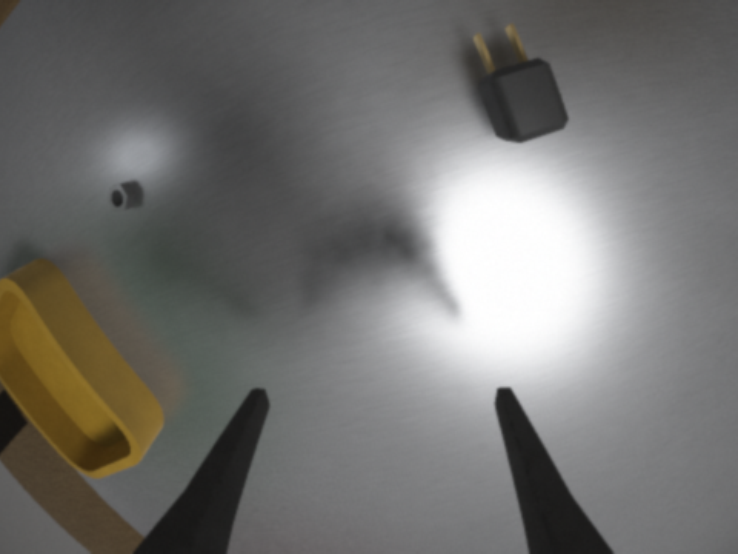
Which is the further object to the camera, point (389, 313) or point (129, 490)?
point (129, 490)

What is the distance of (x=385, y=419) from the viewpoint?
19.1 centimetres

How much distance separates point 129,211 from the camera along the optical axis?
16.0 cm

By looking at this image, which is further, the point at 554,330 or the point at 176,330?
the point at 176,330

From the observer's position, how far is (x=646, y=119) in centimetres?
12.0

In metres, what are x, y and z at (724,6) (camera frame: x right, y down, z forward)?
(0.168, -0.135, 0.087)

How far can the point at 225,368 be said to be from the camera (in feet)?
0.619

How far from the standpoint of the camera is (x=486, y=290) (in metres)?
0.158

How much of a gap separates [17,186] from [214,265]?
0.161 m

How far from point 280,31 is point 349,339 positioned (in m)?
0.137

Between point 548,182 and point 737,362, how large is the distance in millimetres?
199

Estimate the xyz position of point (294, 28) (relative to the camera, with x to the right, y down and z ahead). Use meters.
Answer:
(-0.032, -0.097, 0.124)

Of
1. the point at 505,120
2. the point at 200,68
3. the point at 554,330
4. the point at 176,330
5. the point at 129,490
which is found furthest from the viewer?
the point at 129,490

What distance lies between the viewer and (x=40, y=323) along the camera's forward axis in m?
0.155

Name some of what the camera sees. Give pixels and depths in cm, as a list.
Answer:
- tray [56,383]: 21.7 cm
- plug [520,94]: 10.1 cm
- nut [117,199]: 15.6 cm

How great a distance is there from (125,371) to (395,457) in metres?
0.172

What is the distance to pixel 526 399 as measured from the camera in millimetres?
179

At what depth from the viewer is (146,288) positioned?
17.5 centimetres
